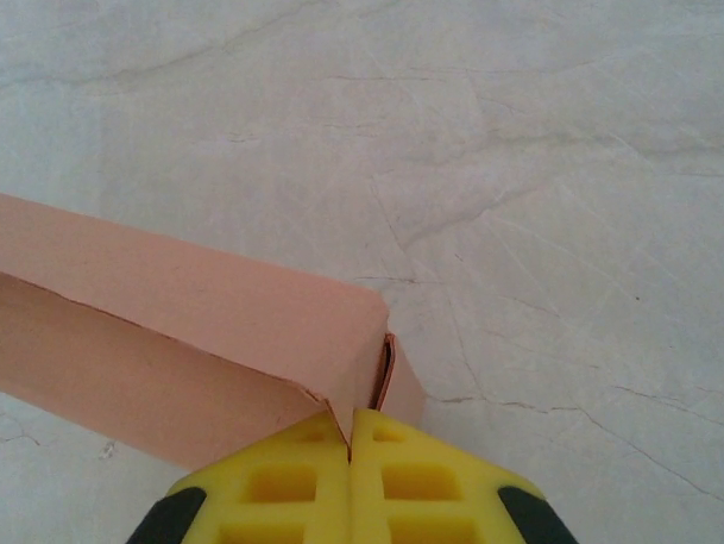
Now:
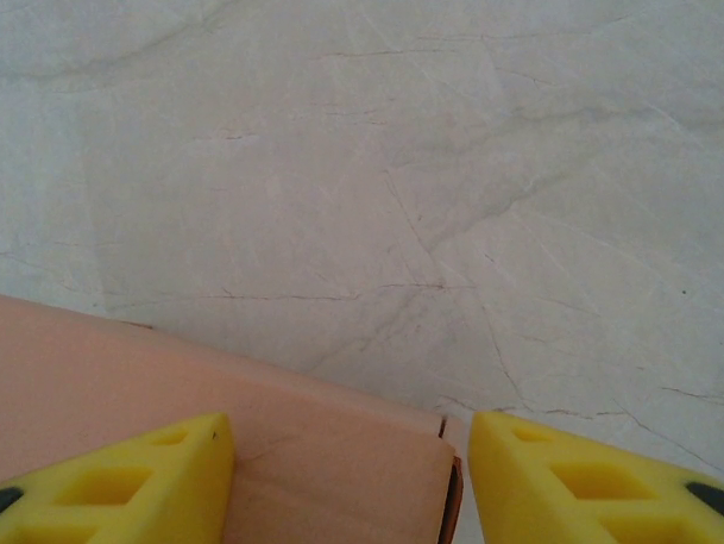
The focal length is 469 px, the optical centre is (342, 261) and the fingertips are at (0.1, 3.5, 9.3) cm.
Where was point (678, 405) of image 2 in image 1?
[629, 404]
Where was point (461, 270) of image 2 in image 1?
[432, 267]
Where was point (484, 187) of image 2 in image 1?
[458, 195]
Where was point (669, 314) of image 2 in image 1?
[623, 318]
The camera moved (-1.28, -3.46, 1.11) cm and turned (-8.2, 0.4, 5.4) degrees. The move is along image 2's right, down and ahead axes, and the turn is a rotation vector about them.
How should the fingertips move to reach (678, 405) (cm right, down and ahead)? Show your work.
Same point in image 1: (629, 404)
Lens distortion: small
Without the rotation = (629, 404) rotated by (8.2, -0.4, -5.4) degrees = (625, 307)
Shift in y = 307 - 405 = -98 px
Pixels from centre = 307 - 261 = 46 px
Depth = (focal length × move down - pixels from centre × move ahead) / shift = (469 × (-3.46) - 46 × 1.11) / (-98) = (-1622.74 - 51.06) / (-98) = -1673.8 / (-98) = 17.1 cm
Right of the camera = (x - centre x) × depth / focal length = (678 - 342) × 17.1 / 469 = 12.3 cm
Down from the camera = (y - centre y) × depth / focal length = (405 - 261) × 17.1 / 469 = 5.3 cm
Offset = (right, down, depth) - fingertips = (12.3, 5.3, 17.1) - (0.1, 3.5, 9.3) = (12.2, 1.8, 7.8) cm
Would closing now pinch that exact spot? no
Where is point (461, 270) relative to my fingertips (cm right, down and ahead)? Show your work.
Same point in image 1: (432, 267)
Lens distortion: small
Without the rotation = (432, 267) rotated by (8.2, -0.4, -5.4) degrees = (426, 191)
Shift in y = 191 - 270 = -79 px
Pixels from centre = 191 - 261 = -70 px
Depth = (focal length × move down - pixels from centre × move ahead) / shift = (469 × (-3.46) - (-70) × 1.11) / (-79) = (-1622.74 - (-77.7)) / (-79) = -1545.04 / (-79) = 19.6 cm
Right of the camera = (x - centre x) × depth / focal length = (461 - 342) × 19.6 / 469 = 5.0 cm
Down from the camera = (y - centre y) × depth / focal length = (270 - 261) × 19.6 / 469 = 0.4 cm
Offset = (right, down, depth) - fingertips = (5.0, 0.4, 19.6) - (0.1, 3.5, 9.3) = (4.9, -3.1, 10.3) cm
Would closing now pinch that exact spot? no
